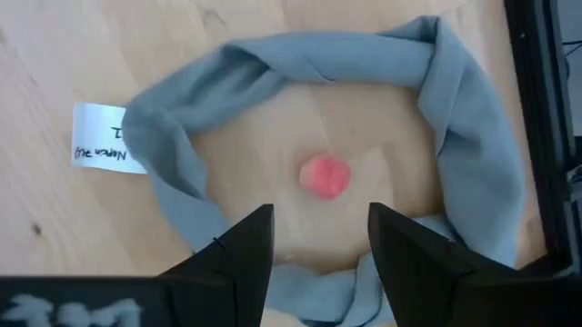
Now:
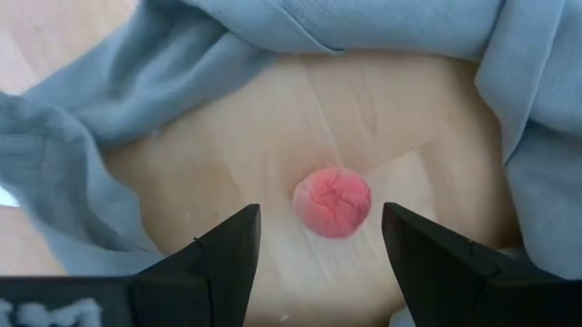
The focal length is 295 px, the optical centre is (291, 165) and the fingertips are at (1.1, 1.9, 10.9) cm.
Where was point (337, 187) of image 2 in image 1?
[329, 169]
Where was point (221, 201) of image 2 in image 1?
[252, 173]
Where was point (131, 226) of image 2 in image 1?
[204, 186]
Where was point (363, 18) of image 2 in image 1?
[351, 62]
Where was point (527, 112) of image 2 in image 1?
[446, 125]
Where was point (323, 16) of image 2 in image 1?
[326, 61]
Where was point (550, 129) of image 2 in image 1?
[461, 135]
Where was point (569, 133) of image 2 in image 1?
[470, 138]
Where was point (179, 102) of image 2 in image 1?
[236, 110]
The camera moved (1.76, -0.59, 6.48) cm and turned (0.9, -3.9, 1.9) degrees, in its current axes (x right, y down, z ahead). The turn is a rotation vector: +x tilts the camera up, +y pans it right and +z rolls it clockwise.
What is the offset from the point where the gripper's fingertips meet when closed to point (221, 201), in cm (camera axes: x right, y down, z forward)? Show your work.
Same point in image 1: (252, 173)
Lens distortion: small
Without the rotation = (252, 173) rotated by (-0.9, 3.9, -1.9) degrees = (273, 179)
Disparity in x = 273 - 221 = 52 px
Pixels from centre = 273 - 291 = -18 px
Depth = (focal length × move right - pixels from centre × move ahead) / disparity = (295 × 1.76 - (-18) × 6.48) / 52 = (519.2 - (-116.64)) / 52 = 635.84 / 52 = 12.2 cm
Right of the camera = (x - centre x) × depth / focal length = (221 - 291) × 12.2 / 295 = -2.9 cm
Down from the camera = (y - centre y) × depth / focal length = (201 - 165) × 12.2 / 295 = 1.5 cm
Offset = (right, down, depth) - fingertips = (-2.9, 1.5, 12.2) - (1.1, 1.9, 10.9) = (-4.0, -0.4, 1.3) cm
Would the fingertips close on that exact spot? maybe
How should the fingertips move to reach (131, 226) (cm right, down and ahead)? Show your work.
Same point in image 1: (204, 186)
Lens distortion: small
Without the rotation = (204, 186) rotated by (-0.9, 3.9, -1.9) degrees = (226, 193)
Disparity in x = 226 - 131 = 95 px
Pixels from centre = 226 - 291 = -65 px
Depth = (focal length × move right - pixels from centre × move ahead) / disparity = (295 × 1.76 - (-65) × 6.48) / 95 = (519.2 - (-421.2)) / 95 = 940.4 / 95 = 9.9 cm
Right of the camera = (x - centre x) × depth / focal length = (131 - 291) × 9.9 / 295 = -5.4 cm
Down from the camera = (y - centre y) × depth / focal length = (226 - 165) × 9.9 / 295 = 2.0 cm
Offset = (right, down, depth) - fingertips = (-5.4, 2.0, 9.9) - (1.1, 1.9, 10.9) = (-6.5, 0.1, -1.0) cm
Would the fingertips close on that exact spot? no
